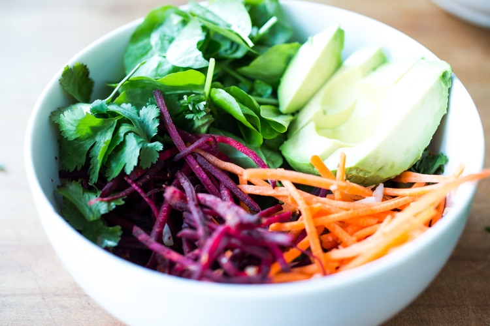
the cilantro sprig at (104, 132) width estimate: 4 centimetres
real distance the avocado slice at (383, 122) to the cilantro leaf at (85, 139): 11 centimetres
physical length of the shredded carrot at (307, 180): 4 centimetres
